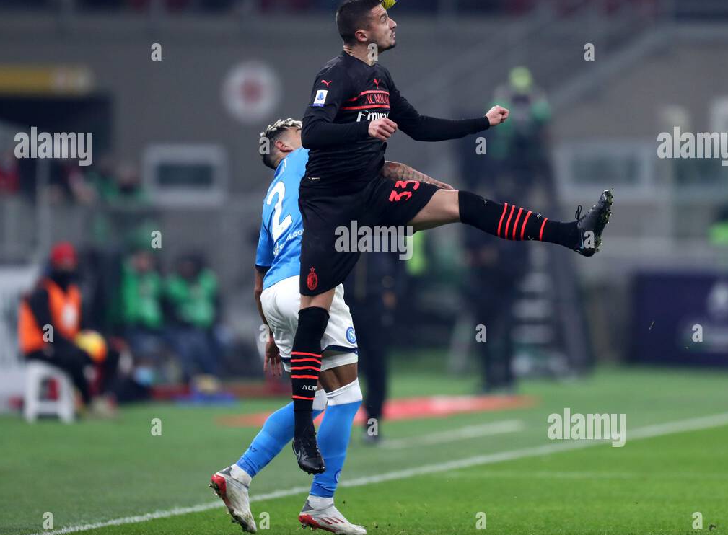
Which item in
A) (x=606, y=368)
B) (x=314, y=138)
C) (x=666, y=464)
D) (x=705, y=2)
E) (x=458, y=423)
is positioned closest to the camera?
(x=314, y=138)

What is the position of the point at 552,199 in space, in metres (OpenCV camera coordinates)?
(2.40, -0.87, 21.41)

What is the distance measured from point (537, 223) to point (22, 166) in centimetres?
1337

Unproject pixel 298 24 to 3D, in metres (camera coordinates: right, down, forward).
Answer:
(-1.14, -4.24, 29.34)

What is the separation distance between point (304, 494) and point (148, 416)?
6.94 metres

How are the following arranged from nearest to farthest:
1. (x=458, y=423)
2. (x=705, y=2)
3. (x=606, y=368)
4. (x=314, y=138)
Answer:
(x=314, y=138) → (x=458, y=423) → (x=606, y=368) → (x=705, y=2)

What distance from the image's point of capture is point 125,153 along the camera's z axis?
1177 inches

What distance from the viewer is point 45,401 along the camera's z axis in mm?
16295

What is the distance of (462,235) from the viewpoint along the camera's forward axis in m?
23.3

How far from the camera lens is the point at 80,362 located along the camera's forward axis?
51.6 ft

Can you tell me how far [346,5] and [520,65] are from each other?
19.7m

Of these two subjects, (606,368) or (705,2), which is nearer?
(606,368)

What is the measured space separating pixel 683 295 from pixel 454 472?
41.4ft

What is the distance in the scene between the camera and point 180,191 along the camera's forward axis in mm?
30213

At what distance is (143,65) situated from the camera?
29803 millimetres

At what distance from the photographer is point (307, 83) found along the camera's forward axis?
2943 centimetres

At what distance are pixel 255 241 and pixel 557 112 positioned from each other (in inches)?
316

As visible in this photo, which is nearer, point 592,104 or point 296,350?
point 296,350

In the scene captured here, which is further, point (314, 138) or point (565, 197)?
point (565, 197)

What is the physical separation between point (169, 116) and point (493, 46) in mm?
5973

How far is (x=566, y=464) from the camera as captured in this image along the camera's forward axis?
11.6 meters

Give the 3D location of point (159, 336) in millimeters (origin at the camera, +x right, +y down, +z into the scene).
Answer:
(-2447, 823, 20105)

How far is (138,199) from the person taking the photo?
72.0 ft
